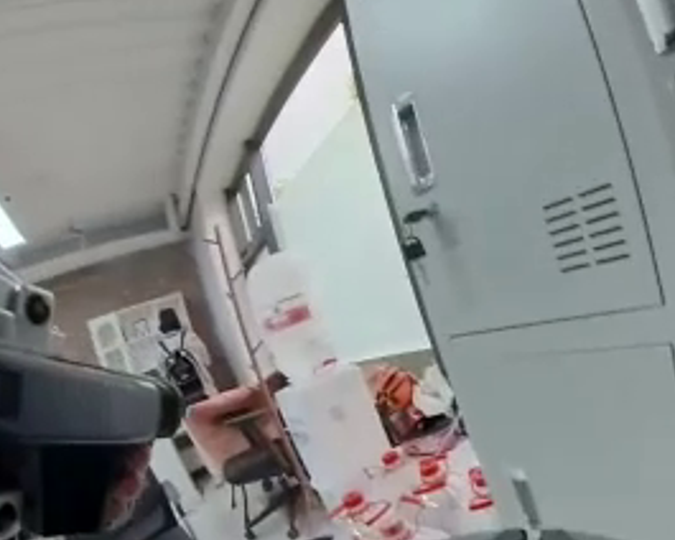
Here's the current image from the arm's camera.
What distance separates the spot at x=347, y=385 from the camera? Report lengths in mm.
1511 mm.
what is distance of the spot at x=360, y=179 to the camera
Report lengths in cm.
215.9 cm.
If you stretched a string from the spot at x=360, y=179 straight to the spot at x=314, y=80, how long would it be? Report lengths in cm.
82.2 cm.
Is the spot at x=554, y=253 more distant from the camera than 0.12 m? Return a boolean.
True
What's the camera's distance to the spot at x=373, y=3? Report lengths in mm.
470 mm.
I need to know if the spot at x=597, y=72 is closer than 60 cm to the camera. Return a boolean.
True
